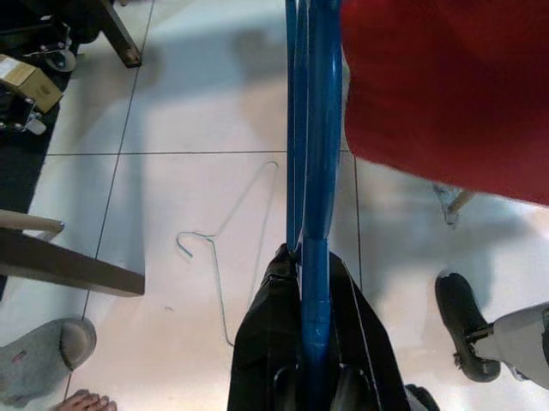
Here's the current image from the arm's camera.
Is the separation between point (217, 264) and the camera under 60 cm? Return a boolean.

false

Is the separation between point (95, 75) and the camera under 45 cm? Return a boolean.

false

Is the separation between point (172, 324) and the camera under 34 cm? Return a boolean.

false

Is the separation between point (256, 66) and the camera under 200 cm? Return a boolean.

true

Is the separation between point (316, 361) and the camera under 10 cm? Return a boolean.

true

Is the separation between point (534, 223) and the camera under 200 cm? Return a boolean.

true

